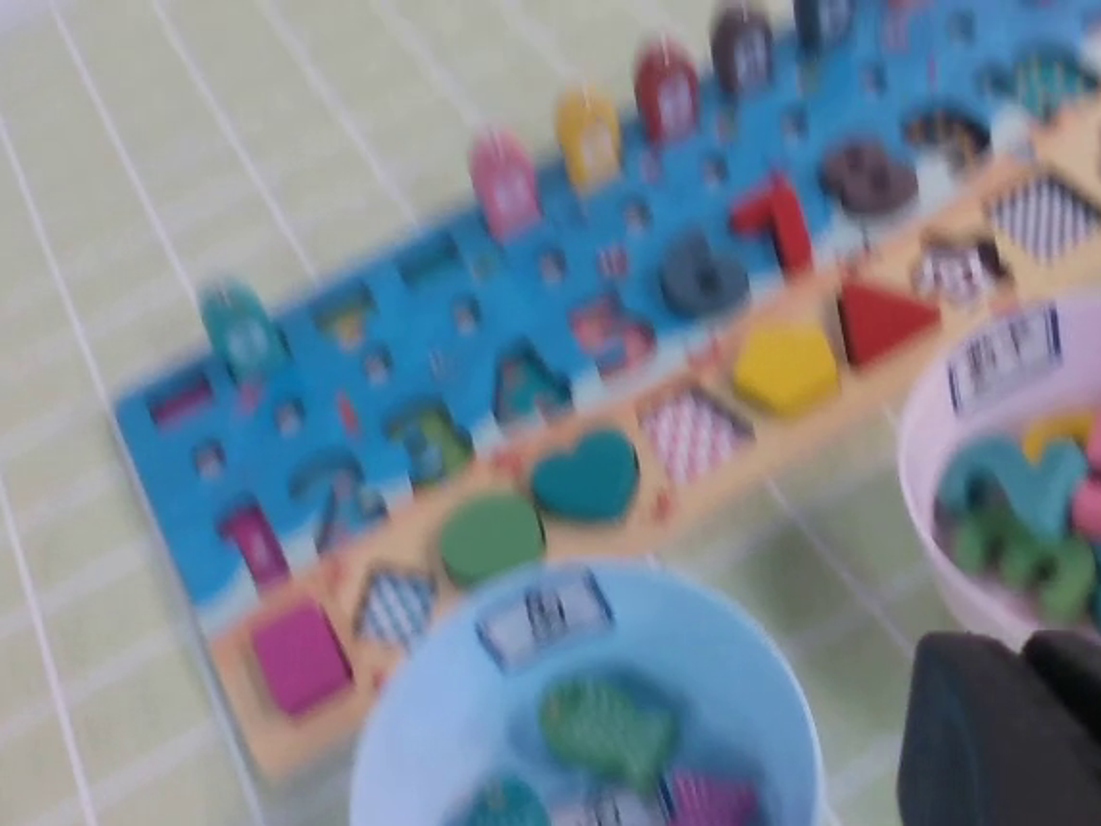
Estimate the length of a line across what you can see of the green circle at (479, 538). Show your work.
Real span ≈ 3.4 cm
Endpoints: (441, 554), (537, 515)
Span in pixels = √((537 − 441)² + (554 − 515)²) = 104 px
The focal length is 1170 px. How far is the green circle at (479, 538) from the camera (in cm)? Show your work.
Distance = focal length × real span ÷ span in pixels = 1170 × 3.4 ÷ 104 = 38.2 cm
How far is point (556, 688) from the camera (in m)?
0.345
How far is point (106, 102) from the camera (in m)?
0.586
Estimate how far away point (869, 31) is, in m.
0.502
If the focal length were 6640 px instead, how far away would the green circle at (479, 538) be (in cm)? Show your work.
Distance = focal length × real span ÷ span in pixels = 6640 × 3.4 ÷ 104 = 217.1 cm
